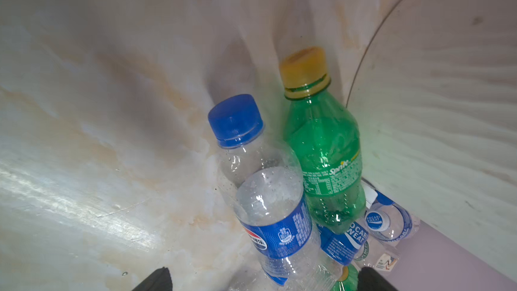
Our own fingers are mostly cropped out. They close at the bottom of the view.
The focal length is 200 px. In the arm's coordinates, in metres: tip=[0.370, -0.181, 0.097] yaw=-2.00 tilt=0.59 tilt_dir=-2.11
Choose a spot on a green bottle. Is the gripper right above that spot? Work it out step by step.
Green bottle: at (321, 133)
Going straight down, the gripper lands at: (199, 187)
Error right in the picture ≈ 0.077 m
Error up in the picture ≈ 0.040 m
Picture right, in the arm's axes = (cos(yaw), sin(yaw)) = (cos(-2.00), sin(-2.00)) = (-0.416, -0.909)
Picture up, in the arm's axes = (-sin(yaw), cos(yaw)) = (0.909, -0.416)
Move = error right × picture right + error up × picture up = 0.077 × (-0.416, -0.909) + 0.040 × (0.909, -0.416) = (0.004, -0.087) m
New position = tip + move = (0.370, -0.181) + (0.004, -0.087) = (0.374, -0.268) m
Distance to move = √(0.004² + (-0.087)²) = 0.087 m
Lined up (within 0.02 m)? 0.087 ≥ 0.02, so no
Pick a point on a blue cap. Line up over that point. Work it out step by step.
Blue cap: at (236, 122)
Going straight down, the gripper lands at: (199, 187)
Error right in the picture ≈ 0.017 m
Error up in the picture ≈ 0.056 m
Picture right, in the arm's axes = (cos(yaw), sin(yaw)) = (cos(-2.00), sin(-2.00)) = (-0.416, -0.909)
Picture up, in the arm's axes = (-sin(yaw), cos(yaw)) = (0.909, -0.416)
Move = error right × picture right + error up × picture up = 0.017 × (-0.416, -0.909) + 0.056 × (0.909, -0.416) = (0.044, -0.039) m
New position = tip + move = (0.370, -0.181) + (0.044, -0.039) = (0.414, -0.220) m
Distance to move = √(0.044² + (-0.039)²) = 0.059 m
Lined up before the move (within 0.02 m)? 0.059 ≥ 0.02, so no
